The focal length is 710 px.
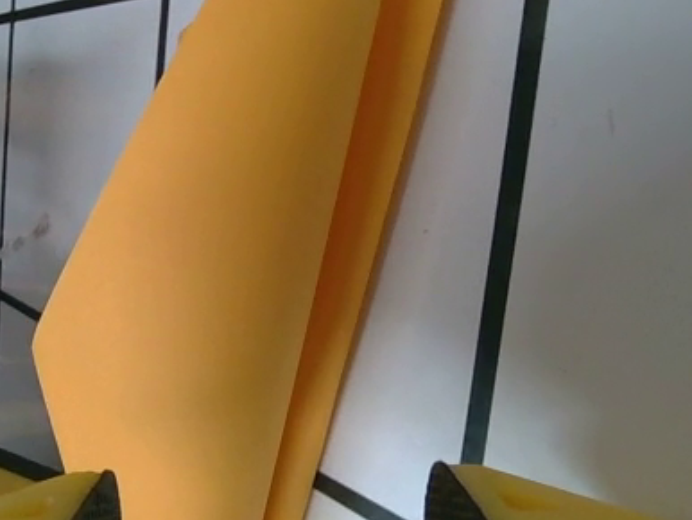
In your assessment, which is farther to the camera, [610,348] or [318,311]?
[318,311]

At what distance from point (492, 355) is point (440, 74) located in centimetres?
4.6

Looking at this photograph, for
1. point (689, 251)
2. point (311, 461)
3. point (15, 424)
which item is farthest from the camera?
point (15, 424)

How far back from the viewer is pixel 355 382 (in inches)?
5.17

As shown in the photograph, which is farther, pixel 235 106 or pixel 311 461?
pixel 311 461

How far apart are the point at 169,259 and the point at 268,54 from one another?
0.035 metres

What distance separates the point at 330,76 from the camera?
0.108 meters

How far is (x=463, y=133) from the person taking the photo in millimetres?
114

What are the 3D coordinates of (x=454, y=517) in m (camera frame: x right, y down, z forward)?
(0.012, 0.030, 0.085)

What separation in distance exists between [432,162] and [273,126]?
28mm

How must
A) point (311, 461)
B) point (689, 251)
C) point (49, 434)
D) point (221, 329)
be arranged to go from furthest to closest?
point (49, 434) > point (311, 461) > point (221, 329) > point (689, 251)

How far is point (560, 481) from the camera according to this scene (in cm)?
10.6

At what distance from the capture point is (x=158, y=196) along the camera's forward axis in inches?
4.23

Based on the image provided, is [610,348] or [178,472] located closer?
[610,348]

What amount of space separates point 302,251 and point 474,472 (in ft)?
0.146

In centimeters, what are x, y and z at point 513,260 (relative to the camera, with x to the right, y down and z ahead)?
(2.5, 0.0, 11.0)

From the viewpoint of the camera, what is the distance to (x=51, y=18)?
214 mm

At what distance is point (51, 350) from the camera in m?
0.119

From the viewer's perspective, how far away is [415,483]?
0.404 feet

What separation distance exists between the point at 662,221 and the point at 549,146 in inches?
0.74

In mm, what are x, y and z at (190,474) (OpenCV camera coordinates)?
(-27, 37, 121)

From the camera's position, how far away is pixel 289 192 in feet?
0.364
